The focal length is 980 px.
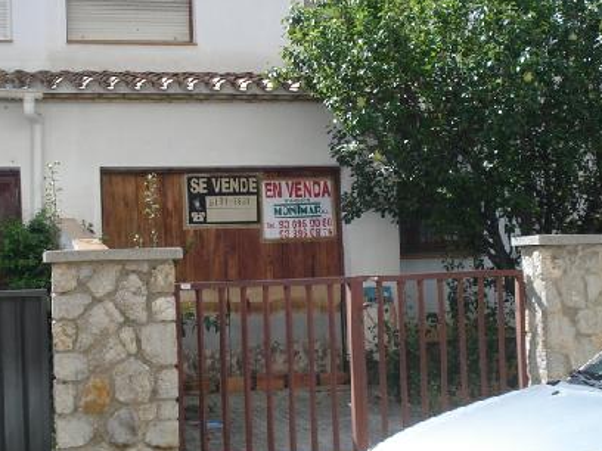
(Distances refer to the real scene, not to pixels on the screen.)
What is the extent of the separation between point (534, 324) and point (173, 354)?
2.76 metres

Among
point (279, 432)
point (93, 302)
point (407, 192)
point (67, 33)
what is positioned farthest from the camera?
point (67, 33)

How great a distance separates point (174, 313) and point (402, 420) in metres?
2.19

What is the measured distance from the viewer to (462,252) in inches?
408

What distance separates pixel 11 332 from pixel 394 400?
12.7 feet

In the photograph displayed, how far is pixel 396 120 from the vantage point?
906cm

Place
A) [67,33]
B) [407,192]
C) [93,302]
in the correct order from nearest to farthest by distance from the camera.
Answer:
[93,302]
[407,192]
[67,33]

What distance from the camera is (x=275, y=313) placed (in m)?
10.6

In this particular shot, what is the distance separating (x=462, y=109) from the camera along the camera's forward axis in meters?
8.81

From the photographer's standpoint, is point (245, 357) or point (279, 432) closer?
point (245, 357)

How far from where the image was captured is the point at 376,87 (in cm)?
909

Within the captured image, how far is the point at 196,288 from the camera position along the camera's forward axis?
6.78 metres

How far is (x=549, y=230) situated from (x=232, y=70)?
4.46 m

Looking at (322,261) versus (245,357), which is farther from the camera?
(322,261)

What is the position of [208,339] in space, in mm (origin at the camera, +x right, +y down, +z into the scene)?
(-934, 1158, 9924)

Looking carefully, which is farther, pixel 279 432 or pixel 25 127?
pixel 25 127

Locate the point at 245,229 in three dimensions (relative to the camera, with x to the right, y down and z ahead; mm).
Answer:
(-594, 40, 10518)

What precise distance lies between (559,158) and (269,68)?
3921 millimetres

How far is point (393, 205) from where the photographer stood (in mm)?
10121

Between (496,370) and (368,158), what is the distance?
2.76m

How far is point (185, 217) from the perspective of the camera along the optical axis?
33.8 ft

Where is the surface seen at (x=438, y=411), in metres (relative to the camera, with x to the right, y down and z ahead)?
(1.10, 1.50, 7.91)

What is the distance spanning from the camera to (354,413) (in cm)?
719
